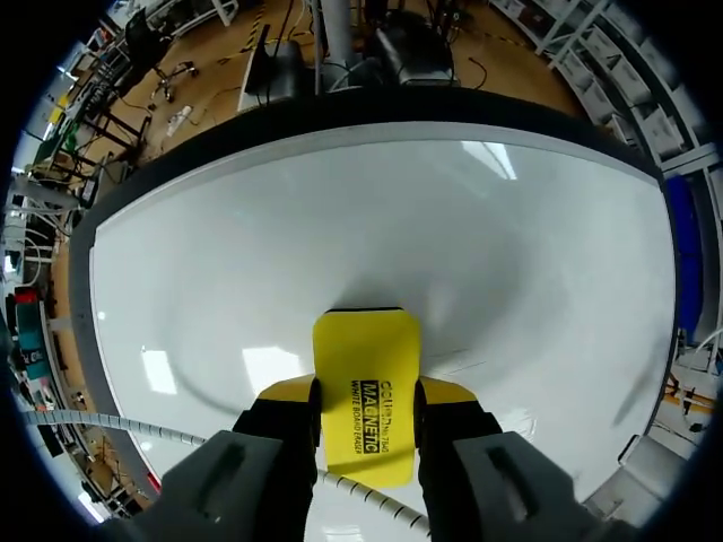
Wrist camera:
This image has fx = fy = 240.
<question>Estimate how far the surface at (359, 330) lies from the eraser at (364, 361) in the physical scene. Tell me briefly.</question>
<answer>1.3 cm or so.</answer>
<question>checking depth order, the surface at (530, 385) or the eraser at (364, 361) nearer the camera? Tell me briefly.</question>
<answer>Should be the eraser at (364, 361).</answer>
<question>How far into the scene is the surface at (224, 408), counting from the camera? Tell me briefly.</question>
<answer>The camera is 13.2 cm from the surface at (224, 408).</answer>
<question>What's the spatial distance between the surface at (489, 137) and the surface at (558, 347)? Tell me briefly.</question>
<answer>Close to 16.6 cm.</answer>
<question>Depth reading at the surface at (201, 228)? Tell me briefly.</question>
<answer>Looks like 13.5 cm.</answer>
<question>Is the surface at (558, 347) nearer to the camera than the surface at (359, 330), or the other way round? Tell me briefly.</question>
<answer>It looks like the surface at (359, 330) is nearer.</answer>
